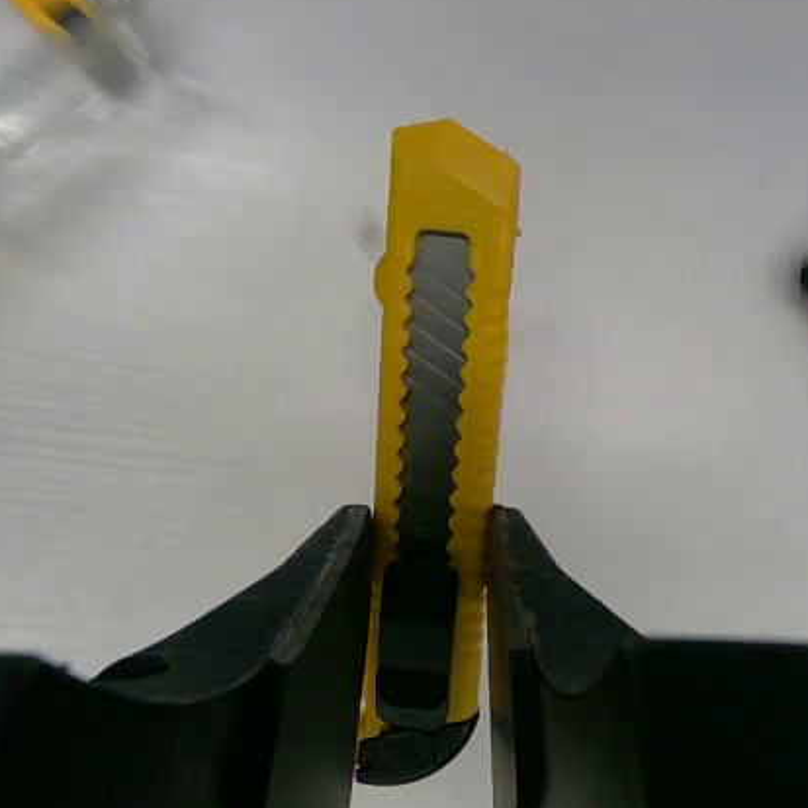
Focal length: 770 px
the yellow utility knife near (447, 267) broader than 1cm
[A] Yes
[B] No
A
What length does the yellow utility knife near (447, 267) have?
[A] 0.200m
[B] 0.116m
B
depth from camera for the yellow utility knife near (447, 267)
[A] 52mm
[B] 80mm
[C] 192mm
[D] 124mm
D
